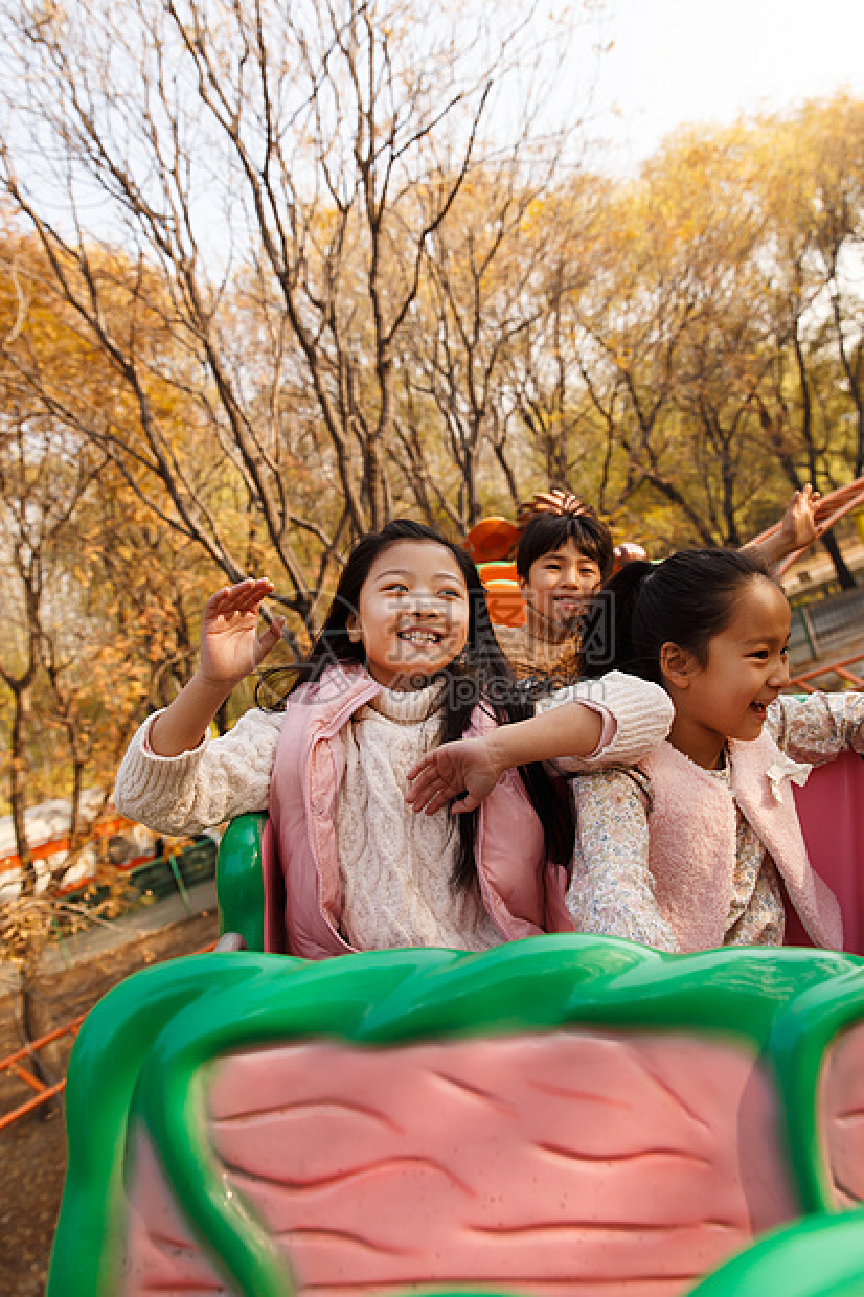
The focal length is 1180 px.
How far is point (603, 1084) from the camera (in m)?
0.84
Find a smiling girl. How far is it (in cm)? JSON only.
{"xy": [367, 752], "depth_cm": 151.0}
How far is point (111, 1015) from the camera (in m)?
0.88
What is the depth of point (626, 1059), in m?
0.84
